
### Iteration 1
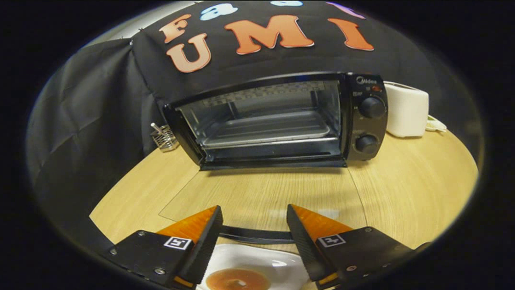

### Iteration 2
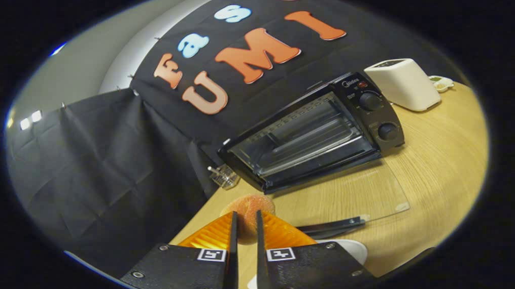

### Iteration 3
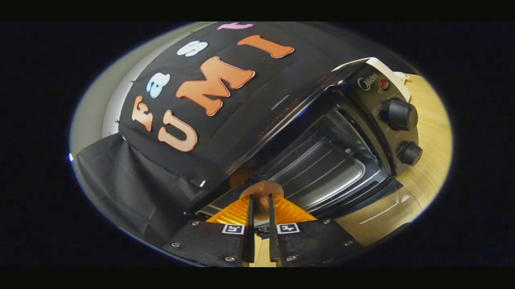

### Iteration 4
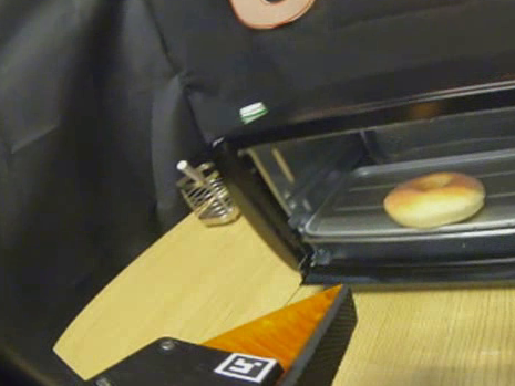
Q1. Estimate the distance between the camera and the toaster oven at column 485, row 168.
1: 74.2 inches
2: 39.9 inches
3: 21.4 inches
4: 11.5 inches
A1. 4

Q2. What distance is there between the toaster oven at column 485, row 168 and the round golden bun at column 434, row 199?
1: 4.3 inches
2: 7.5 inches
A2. 1

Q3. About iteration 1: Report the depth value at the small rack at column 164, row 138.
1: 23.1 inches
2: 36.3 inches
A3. 1

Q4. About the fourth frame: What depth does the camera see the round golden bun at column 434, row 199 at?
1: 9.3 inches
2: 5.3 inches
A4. 1

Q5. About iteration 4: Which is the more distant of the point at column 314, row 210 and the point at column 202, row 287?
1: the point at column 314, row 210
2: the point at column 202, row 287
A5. 2

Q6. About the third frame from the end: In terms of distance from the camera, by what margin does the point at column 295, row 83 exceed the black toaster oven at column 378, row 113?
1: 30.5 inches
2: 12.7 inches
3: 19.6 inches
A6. 3

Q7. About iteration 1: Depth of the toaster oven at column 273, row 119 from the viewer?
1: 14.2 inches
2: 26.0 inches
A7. 1

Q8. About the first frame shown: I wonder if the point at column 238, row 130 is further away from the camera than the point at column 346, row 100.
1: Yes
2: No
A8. 1

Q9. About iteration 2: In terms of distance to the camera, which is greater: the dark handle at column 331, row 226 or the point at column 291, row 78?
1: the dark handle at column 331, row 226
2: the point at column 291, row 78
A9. 2

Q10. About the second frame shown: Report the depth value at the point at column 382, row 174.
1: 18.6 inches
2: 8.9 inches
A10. 2

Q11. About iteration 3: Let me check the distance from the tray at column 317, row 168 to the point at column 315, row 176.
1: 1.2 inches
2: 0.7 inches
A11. 2

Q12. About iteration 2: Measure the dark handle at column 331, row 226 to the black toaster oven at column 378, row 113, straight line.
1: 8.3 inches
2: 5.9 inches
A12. 1

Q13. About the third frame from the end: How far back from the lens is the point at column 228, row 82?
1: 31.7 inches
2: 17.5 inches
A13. 1

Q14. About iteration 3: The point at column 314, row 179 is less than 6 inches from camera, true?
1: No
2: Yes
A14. 1

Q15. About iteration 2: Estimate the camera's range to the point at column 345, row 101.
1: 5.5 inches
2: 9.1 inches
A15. 2

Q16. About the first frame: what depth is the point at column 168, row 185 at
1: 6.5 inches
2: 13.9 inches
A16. 2

